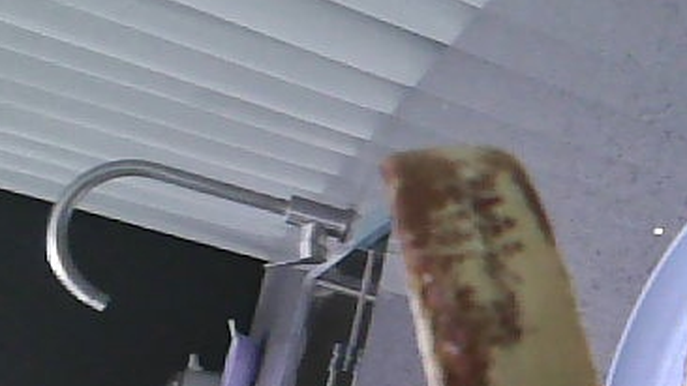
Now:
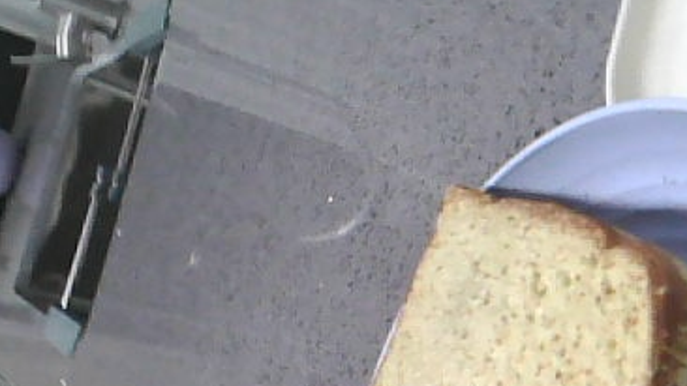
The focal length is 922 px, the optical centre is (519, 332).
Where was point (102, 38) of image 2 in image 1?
[334, 241]
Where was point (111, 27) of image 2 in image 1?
[341, 231]
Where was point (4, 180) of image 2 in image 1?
[247, 379]
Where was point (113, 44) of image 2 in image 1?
[343, 244]
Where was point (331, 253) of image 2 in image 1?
hidden
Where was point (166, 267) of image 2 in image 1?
out of view
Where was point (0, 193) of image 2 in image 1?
out of view
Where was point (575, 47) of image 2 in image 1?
out of view
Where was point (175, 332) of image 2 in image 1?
out of view
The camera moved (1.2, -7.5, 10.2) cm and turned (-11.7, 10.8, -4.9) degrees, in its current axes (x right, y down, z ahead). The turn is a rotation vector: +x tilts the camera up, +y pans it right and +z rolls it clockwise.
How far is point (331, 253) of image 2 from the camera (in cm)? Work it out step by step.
Match in image 1: hidden, so can't triangulate
Estimated depth ≈ 46.9 cm
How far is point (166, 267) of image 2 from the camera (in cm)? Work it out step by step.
Match in image 1: out of view, so can't triangulate
Estimated depth ≈ 71.5 cm
